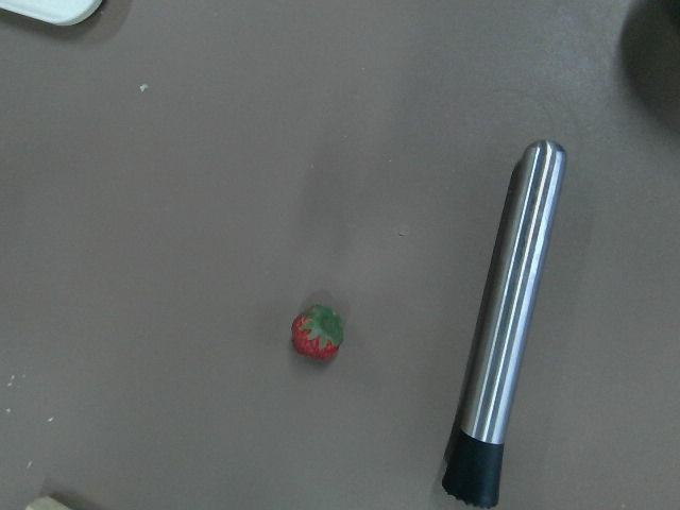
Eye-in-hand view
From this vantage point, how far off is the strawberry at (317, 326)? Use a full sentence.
In this image, the depth of the strawberry at (317, 326) is roughly 28.5 cm.
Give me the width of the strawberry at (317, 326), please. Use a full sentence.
Measured across, the strawberry at (317, 326) comes to 3.2 cm.
